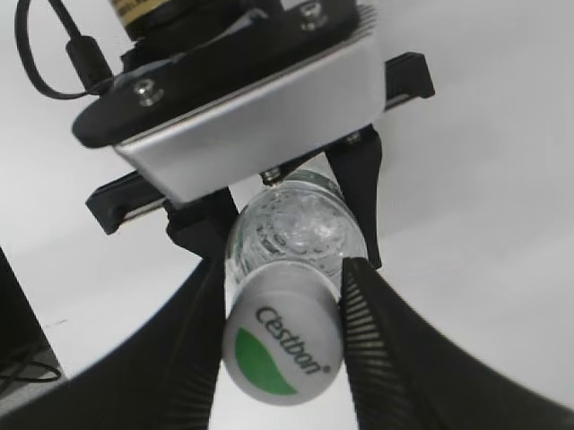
Please say distance from gripper finger tip until the white cap @ [282, 344]. Use centimeters. Number only.
1.7
